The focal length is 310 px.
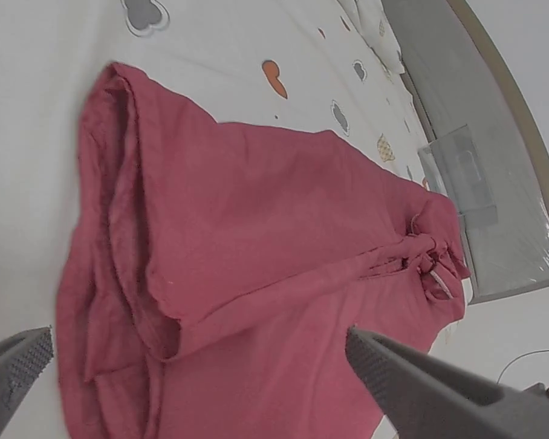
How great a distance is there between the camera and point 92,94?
0.109 meters

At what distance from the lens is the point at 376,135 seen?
0.499 metres

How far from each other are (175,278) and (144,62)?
0.395ft

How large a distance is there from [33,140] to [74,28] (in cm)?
6.8

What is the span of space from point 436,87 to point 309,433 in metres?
1.350

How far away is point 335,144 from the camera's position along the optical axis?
24.2 centimetres

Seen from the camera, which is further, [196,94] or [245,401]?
[196,94]

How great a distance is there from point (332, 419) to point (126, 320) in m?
0.148

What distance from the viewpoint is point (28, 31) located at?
94 millimetres

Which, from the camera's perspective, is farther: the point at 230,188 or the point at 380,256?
the point at 380,256

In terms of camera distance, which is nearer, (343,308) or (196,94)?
(196,94)

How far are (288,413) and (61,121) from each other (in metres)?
0.176

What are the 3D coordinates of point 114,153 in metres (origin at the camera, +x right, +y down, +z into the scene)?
(-0.062, -0.026, 0.110)

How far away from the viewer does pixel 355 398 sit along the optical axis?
21.0 centimetres

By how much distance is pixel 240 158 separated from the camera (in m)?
0.162

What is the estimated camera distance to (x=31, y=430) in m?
0.069

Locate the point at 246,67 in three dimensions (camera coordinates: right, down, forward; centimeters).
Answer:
(-1.9, -12.3, 23.7)

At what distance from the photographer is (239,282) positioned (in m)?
0.141

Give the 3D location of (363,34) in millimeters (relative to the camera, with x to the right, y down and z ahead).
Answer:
(261, -485, 768)

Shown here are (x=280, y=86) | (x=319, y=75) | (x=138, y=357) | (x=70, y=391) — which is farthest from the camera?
(x=319, y=75)

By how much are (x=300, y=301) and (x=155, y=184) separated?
0.325ft

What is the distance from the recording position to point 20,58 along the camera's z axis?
0.296 feet

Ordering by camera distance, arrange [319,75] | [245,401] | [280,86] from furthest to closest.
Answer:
1. [319,75]
2. [280,86]
3. [245,401]
